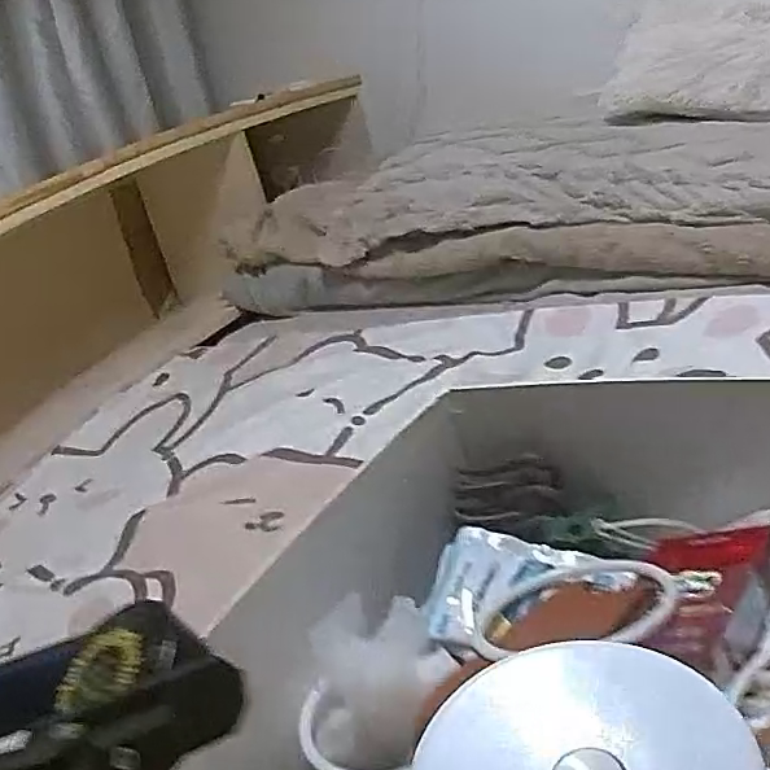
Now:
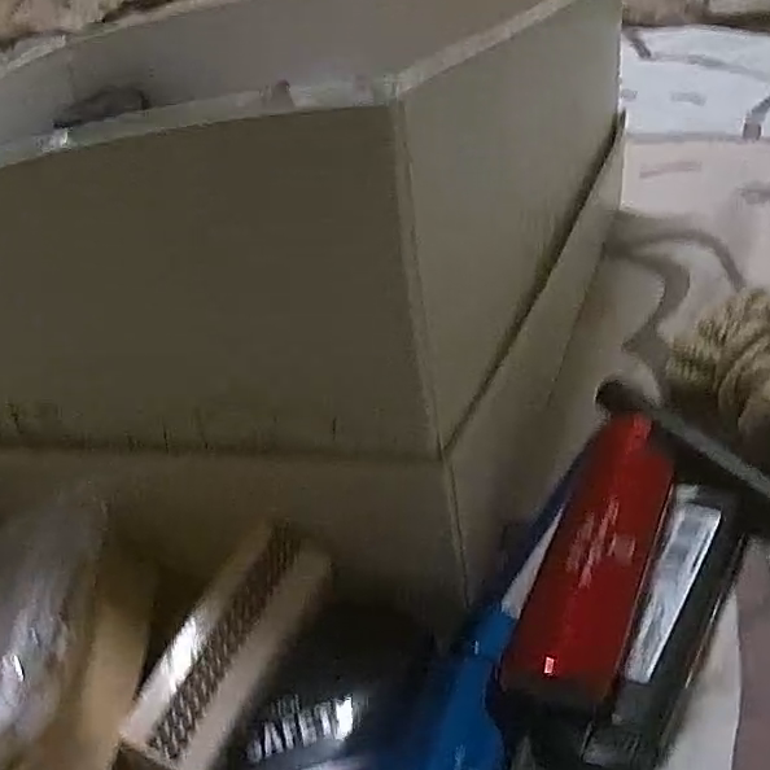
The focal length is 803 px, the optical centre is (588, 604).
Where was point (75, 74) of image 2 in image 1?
[462, 428]
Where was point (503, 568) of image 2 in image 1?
out of view
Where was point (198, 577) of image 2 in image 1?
out of view
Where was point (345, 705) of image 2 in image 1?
out of view
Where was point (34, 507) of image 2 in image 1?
out of view
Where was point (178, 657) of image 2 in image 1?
out of view
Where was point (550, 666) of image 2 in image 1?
out of view
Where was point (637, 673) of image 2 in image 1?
out of view
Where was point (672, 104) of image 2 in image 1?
out of view
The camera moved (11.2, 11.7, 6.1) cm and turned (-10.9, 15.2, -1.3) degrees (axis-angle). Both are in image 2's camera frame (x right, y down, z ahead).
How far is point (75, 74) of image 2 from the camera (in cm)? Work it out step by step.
In image 1: (462, 428)
Lens distortion: too large to triangulate
Depth by eye ≈ 29.6 cm
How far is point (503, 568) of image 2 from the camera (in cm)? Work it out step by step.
In image 1: out of view, so can't triangulate
Depth by eye ≈ 18.4 cm
